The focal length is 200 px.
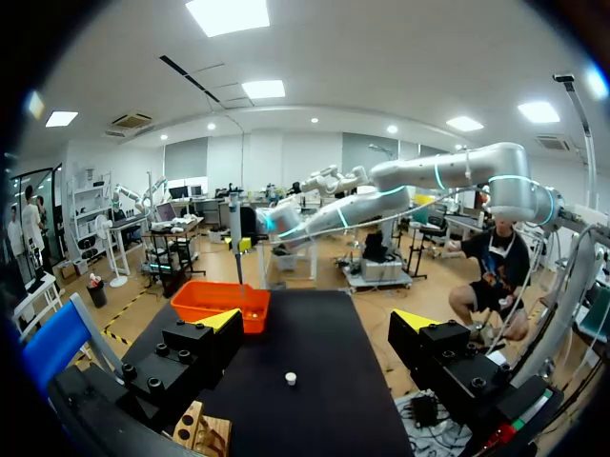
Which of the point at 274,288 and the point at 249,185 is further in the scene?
the point at 249,185

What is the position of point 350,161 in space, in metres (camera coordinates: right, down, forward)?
(0.967, -2.078, 5.145)

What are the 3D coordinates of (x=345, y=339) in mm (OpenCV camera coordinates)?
(86, 281, 508)

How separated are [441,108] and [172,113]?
4.891 meters

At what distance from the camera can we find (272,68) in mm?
1828

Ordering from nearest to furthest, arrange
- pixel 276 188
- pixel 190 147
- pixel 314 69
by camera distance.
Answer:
pixel 314 69, pixel 276 188, pixel 190 147

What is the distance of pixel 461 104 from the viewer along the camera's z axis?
2.025m

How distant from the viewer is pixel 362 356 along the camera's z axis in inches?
17.45

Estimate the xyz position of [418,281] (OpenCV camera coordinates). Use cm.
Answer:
(136.5, 56.6, 236.2)

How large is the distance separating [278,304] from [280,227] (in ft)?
0.879

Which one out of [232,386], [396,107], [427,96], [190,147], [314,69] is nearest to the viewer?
[232,386]

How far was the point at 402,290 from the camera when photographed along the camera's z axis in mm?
2149

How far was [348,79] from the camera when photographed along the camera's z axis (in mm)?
2159

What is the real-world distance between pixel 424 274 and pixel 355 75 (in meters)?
2.936

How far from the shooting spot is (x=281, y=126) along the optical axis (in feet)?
14.402

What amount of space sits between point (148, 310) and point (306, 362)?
6.663 feet

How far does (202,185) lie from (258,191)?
6.625 ft

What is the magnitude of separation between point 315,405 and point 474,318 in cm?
215.0

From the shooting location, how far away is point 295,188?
1905 mm

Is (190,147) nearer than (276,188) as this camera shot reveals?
No

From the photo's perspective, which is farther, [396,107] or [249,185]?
[249,185]

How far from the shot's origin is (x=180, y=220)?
1903 mm

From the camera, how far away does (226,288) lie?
60.6 centimetres
